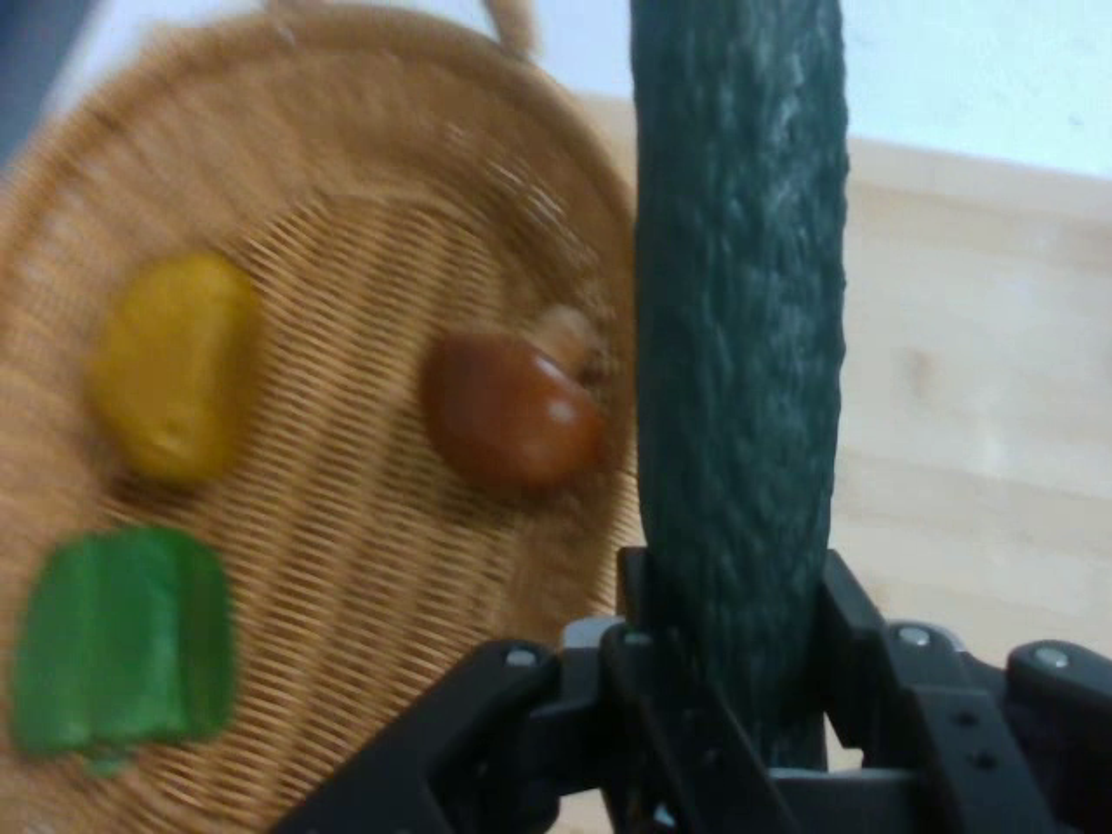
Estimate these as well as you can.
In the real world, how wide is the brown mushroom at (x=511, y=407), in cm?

6 centimetres

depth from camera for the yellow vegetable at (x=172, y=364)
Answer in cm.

40 centimetres

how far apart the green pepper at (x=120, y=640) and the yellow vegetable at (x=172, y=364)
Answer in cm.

10 centimetres

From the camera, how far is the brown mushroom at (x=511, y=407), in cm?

37 centimetres

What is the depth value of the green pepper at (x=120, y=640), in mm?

366 millimetres

